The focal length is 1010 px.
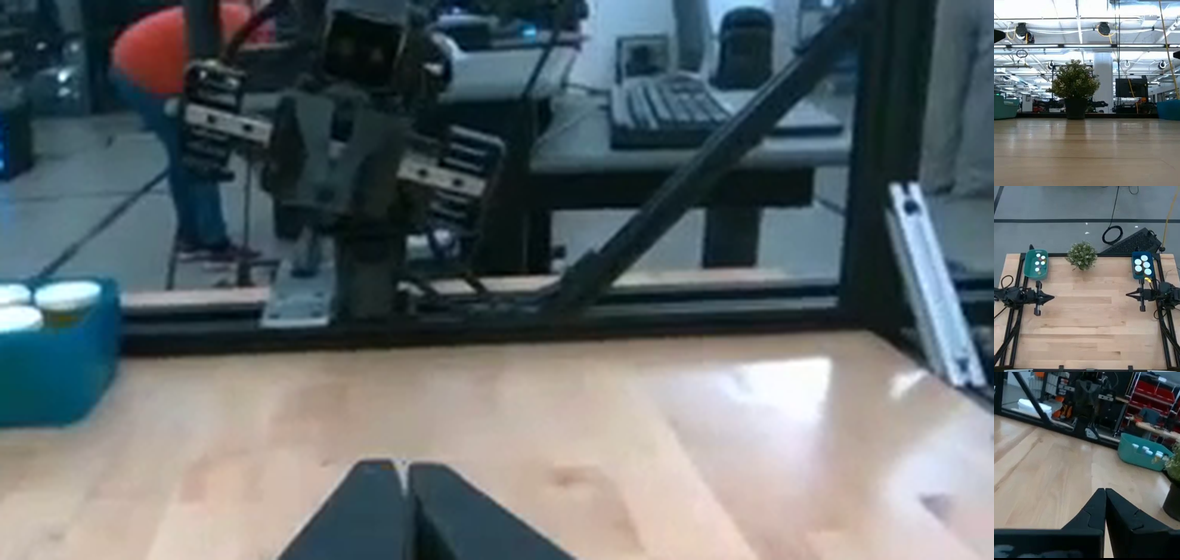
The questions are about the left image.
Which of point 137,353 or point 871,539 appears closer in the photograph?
point 871,539

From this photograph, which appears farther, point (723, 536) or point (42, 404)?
point (42, 404)

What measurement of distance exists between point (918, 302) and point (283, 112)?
445mm

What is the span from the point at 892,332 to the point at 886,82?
0.572 feet

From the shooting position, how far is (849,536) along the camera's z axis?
1.610ft

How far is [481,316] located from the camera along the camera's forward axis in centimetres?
74.3

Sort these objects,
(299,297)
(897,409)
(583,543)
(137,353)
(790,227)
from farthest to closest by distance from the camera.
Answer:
(790,227) → (299,297) → (137,353) → (897,409) → (583,543)

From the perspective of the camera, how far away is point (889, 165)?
2.415ft

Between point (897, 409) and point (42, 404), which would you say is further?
point (897, 409)

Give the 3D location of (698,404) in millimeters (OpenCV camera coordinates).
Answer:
(120, 77, 642)

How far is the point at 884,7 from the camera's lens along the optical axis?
708 millimetres

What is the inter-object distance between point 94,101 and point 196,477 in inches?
165.63

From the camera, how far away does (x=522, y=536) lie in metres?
0.087

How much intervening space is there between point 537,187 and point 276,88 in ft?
1.918

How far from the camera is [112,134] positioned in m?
4.355

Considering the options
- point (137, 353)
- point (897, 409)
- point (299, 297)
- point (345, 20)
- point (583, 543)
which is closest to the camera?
point (583, 543)

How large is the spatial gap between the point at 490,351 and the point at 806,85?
27.6cm

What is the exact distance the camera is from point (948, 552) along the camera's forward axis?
18.81 inches

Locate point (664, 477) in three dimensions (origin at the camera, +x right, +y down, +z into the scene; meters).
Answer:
(0.085, 0.104, 0.543)

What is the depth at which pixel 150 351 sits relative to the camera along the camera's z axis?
72.0cm

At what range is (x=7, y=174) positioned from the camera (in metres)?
4.236

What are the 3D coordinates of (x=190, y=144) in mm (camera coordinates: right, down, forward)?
(-172, -77, 549)

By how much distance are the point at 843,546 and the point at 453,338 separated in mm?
331
